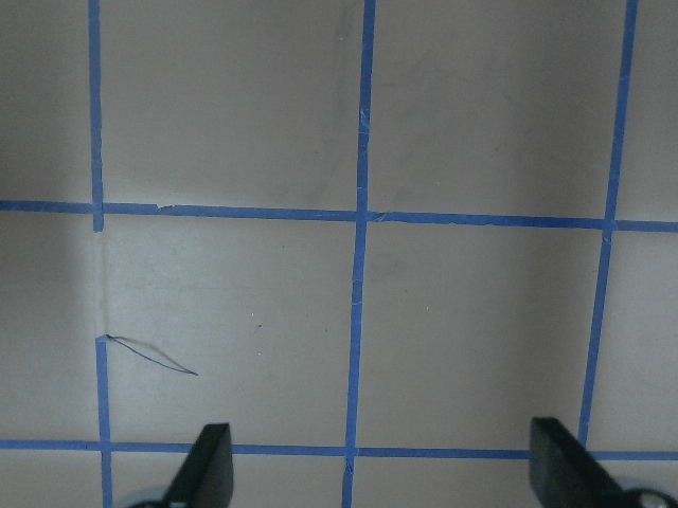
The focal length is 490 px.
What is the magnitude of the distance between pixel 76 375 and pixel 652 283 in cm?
57.2

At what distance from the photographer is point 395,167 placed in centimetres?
45.9

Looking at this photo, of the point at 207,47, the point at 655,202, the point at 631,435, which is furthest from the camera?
the point at 631,435

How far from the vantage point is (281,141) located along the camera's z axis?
0.452 m

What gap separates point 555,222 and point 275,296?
0.277m

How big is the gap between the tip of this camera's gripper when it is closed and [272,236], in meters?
0.324

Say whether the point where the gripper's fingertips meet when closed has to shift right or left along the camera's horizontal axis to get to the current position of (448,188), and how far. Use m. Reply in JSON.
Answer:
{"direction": "right", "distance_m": 0.089}

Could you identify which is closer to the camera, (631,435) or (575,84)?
(575,84)

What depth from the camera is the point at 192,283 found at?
0.471m

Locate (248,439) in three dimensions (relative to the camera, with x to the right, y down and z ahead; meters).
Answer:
(-0.094, 0.188, 0.497)

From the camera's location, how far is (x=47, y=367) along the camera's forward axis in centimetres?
48.1

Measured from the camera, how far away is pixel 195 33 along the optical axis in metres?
0.436

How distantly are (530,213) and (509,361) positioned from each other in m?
0.148

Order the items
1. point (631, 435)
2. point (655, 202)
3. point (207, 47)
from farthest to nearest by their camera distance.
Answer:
point (631, 435) > point (655, 202) > point (207, 47)

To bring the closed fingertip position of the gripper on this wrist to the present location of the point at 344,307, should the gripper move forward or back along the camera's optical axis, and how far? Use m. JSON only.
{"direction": "forward", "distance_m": 0.318}

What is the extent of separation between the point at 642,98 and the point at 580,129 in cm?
6.4

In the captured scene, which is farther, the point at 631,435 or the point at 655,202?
the point at 631,435

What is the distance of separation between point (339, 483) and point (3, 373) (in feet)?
1.153

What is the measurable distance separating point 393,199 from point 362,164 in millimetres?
44

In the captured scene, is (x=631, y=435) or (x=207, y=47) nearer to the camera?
(x=207, y=47)

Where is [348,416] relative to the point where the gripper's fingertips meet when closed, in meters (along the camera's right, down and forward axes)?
(-0.005, 0.106, 0.336)

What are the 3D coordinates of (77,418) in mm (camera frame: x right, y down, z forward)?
(-262, 164, 490)

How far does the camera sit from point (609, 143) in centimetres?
46.0

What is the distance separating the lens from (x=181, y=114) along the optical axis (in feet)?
1.465

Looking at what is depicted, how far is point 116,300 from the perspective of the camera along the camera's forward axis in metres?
0.472

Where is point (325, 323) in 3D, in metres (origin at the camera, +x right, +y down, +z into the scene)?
(-0.015, 0.068, 0.481)

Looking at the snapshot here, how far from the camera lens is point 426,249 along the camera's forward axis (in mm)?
472
